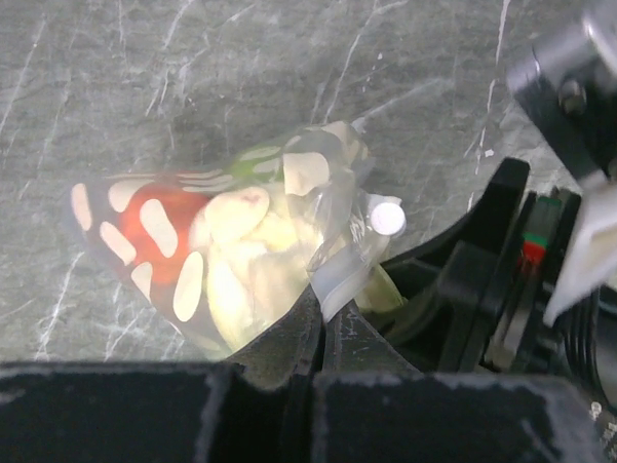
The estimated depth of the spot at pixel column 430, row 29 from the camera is 364 millimetres.
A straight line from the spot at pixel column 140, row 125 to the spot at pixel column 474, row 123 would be 289 millimetres long.
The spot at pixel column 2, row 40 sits 379 millimetres from the camera.
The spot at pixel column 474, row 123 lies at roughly 380 millimetres from the camera.
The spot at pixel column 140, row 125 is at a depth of 390 millimetres.
